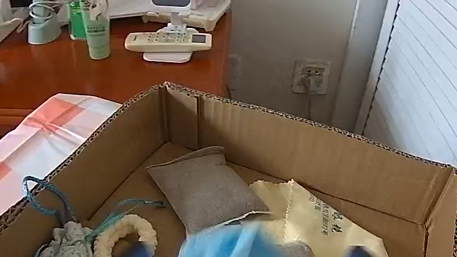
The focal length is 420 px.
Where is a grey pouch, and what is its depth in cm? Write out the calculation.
Pixel: (205, 188)
Opposite edges: (174, 211), (235, 172)
Span in pixels = sqrt((235 - 174)**2 + (211 - 172)**2) = 72 px
Physical span ~ 5.7 cm
Distance = focal length * physical span / span in pixels = 420 * 5.7 / 72 = 33.2 cm
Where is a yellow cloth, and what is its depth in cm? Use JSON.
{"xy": [320, 219], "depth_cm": 30.5}
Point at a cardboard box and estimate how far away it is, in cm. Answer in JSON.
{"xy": [320, 143], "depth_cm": 31.5}
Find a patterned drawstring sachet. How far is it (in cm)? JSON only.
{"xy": [68, 247], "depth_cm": 24.4}
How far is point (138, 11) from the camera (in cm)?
69.3
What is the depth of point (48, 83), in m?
0.564
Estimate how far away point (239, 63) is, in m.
0.948
